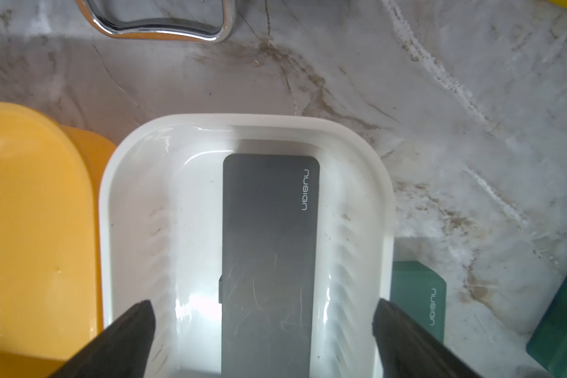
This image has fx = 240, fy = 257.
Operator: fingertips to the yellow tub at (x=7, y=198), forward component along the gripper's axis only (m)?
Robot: 0.104 metres.
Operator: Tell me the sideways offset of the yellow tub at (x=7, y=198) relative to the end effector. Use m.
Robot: 0.217 metres to the left, roughly.
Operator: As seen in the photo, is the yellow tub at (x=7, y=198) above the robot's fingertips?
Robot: Yes.
